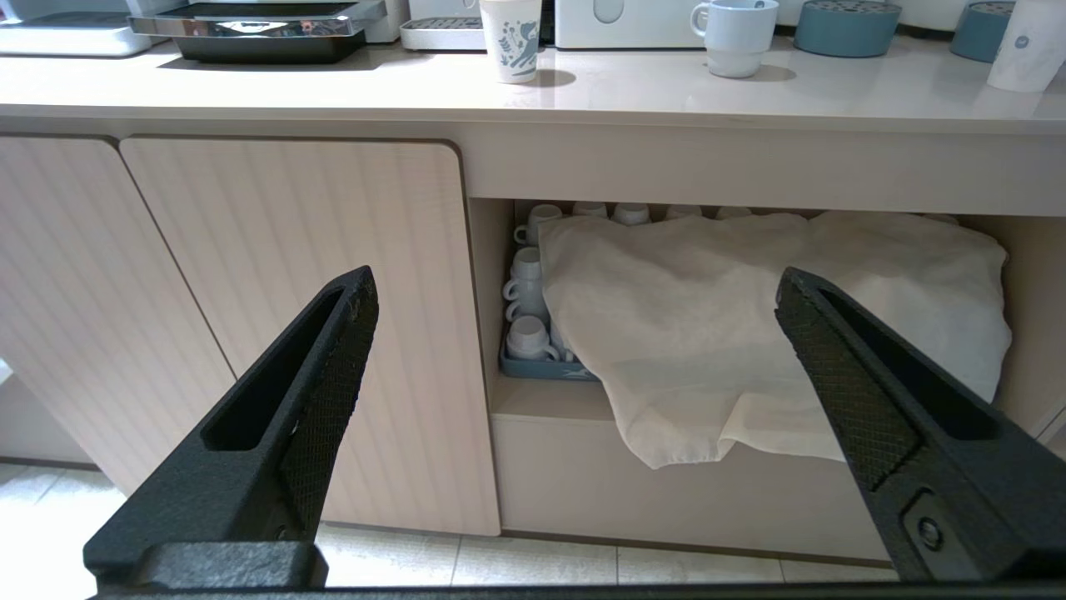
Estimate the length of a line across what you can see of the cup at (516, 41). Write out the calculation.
Real size: about 5.8 cm
Edge pixels: (485, 41), (538, 41)
Size in pixels = 538 - 485 = 53 px
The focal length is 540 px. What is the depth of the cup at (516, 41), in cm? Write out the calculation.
Depth = focal length * real size / size in pixels = 540 * 5.8 / 53 = 59.1 cm
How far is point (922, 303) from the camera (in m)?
0.786
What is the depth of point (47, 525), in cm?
119.7
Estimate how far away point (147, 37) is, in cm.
78.4
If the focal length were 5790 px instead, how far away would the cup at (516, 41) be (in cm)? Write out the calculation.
Depth = focal length * real size / size in pixels = 5790 * 5.8 / 53 = 633.6 cm
